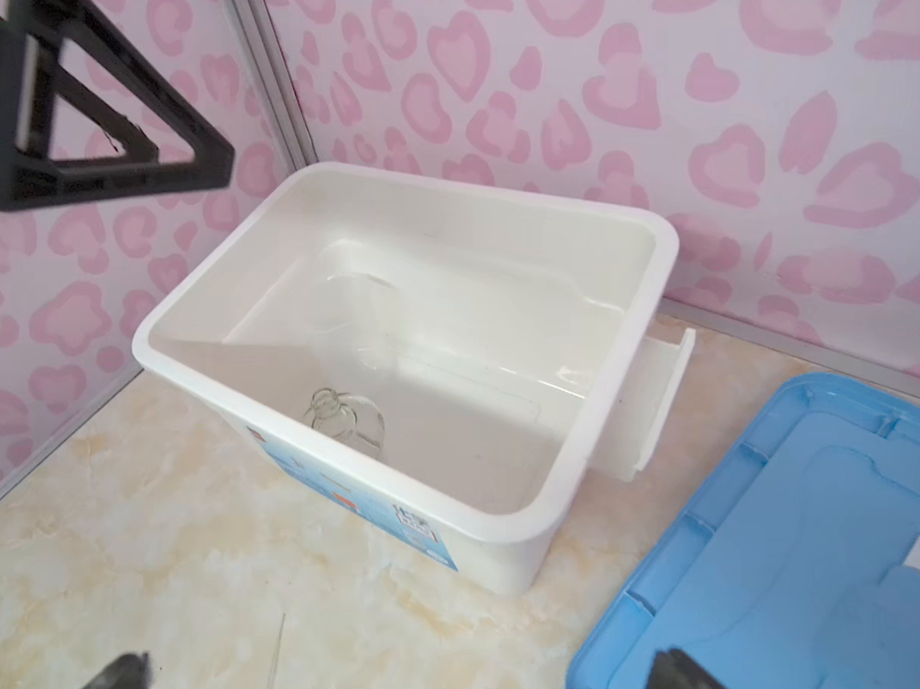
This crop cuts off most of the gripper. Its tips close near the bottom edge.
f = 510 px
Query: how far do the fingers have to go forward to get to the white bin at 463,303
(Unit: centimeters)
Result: 38cm
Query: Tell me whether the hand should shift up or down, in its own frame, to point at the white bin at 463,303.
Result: down
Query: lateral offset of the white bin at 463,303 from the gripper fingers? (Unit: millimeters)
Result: 66mm right
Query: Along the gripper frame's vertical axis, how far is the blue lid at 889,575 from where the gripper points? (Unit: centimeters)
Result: 16cm down
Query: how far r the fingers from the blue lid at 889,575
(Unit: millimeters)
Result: 400mm
